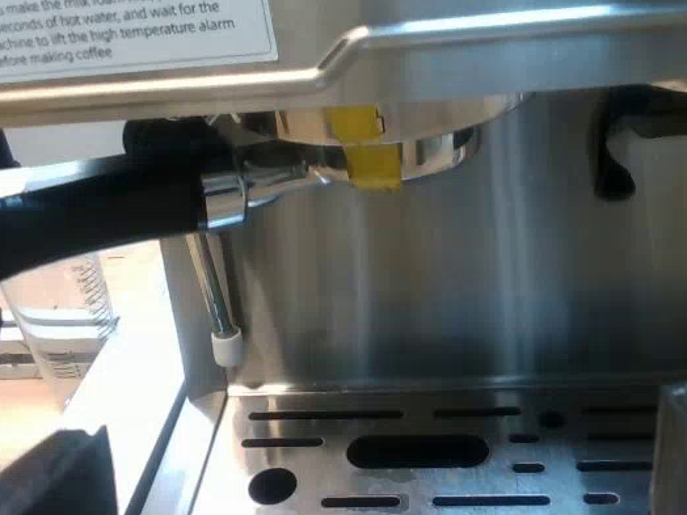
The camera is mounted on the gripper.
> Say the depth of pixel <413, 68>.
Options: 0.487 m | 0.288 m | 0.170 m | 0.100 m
0.170 m
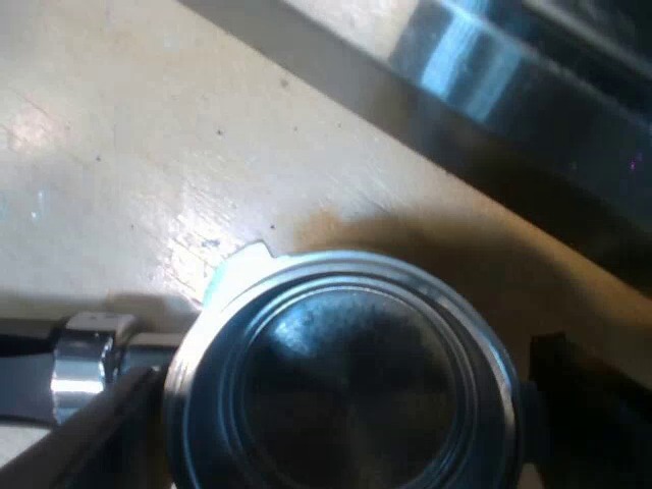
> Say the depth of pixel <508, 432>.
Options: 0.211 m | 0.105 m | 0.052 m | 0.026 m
0.105 m
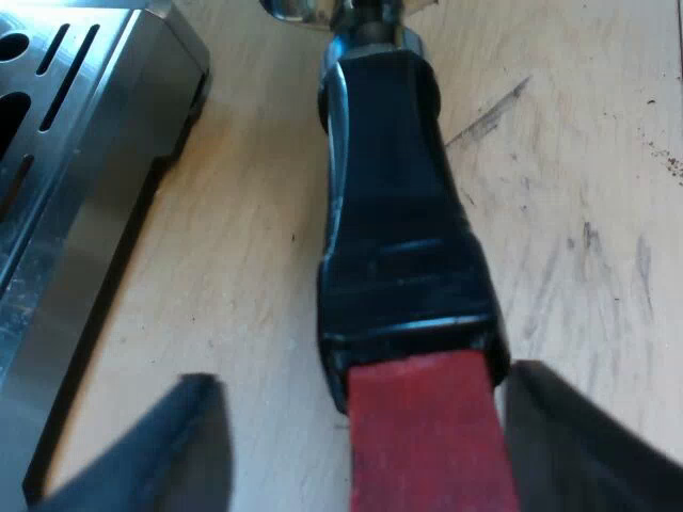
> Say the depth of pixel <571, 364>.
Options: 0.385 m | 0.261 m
0.261 m
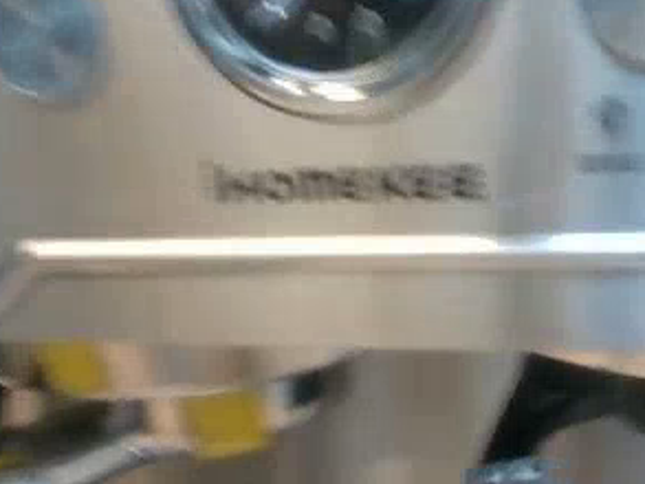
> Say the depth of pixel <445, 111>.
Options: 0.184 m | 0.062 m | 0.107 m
0.184 m
